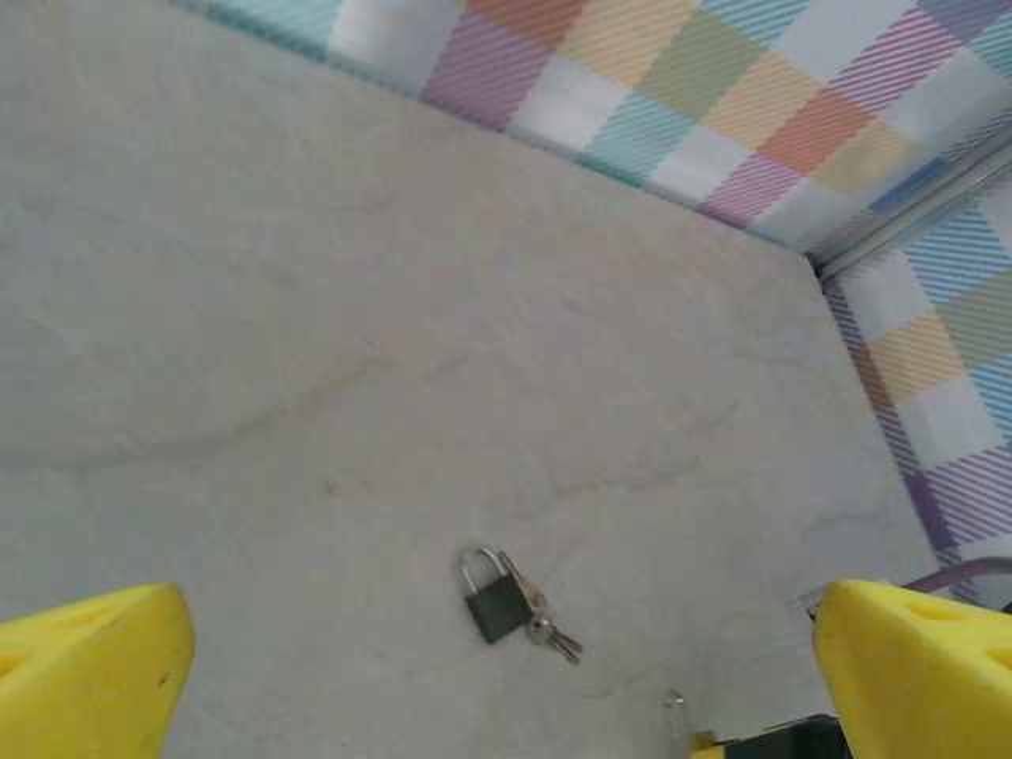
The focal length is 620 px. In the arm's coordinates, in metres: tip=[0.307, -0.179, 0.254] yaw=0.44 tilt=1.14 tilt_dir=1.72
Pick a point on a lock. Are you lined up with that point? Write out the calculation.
Lock: at (500, 609)
Going straight down, the gripper lands at: (206, 737)
Offset right in the picture ≈ 0.134 m
Offset up in the picture ≈ 0.065 m
Picture right, in the arm's axes = (cos(yaw), sin(yaw)) = (cos(0.44), sin(0.44)) = (0.905, 0.426)
Picture up, in the arm's axes = (-sin(yaw), cos(yaw)) = (-0.426, 0.905)
Move = offset right × picture right + offset up × picture up = 0.134 × (0.905, 0.426) + 0.065 × (-0.426, 0.905) = (0.094, 0.116) m
Target = tip + move = (0.307, -0.179) + (0.094, 0.116) = (0.401, -0.063) m
Length of the move = √(0.094² + 0.116²) = 0.149 m
Lined up (within 0.02 m)? 0.149 ≥ 0.02, so no
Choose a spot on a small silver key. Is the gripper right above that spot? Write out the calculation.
Small silver key: at (543, 631)
Going straight down, the gripper lands at: (206, 737)
Offset right in the picture ≈ 0.169 m
Offset up in the picture ≈ 0.059 m
Picture right, in the arm's axes = (cos(yaw), sin(yaw)) = (cos(0.44), sin(0.44)) = (0.905, 0.426)
Picture up, in the arm's axes = (-sin(yaw), cos(yaw)) = (-0.426, 0.905)
Move = offset right × picture right + offset up × picture up = 0.169 × (0.905, 0.426) + 0.059 × (-0.426, 0.905) = (0.128, 0.125) m
Target = tip + move = (0.307, -0.179) + (0.128, 0.125) = (0.435, -0.054) m
Length of the move = √(0.128² + 0.125²) = 0.179 m
Lined up (within 0.02 m)? 0.179 ≥ 0.02, so no
